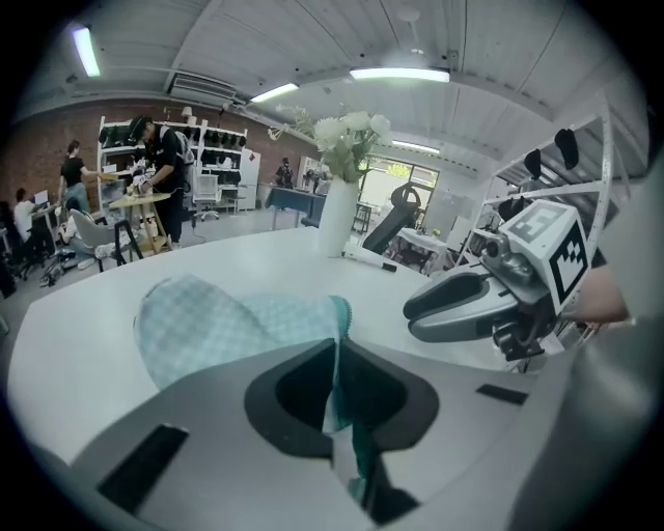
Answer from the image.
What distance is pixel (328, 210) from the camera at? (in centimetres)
33.2 cm
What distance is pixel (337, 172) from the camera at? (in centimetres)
29.0 cm
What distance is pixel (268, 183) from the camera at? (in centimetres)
399.4 cm
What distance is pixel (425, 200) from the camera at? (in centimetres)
452.3 cm
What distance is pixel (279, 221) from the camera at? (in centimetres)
331.1 cm
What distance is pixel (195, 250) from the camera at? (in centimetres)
26.4 cm
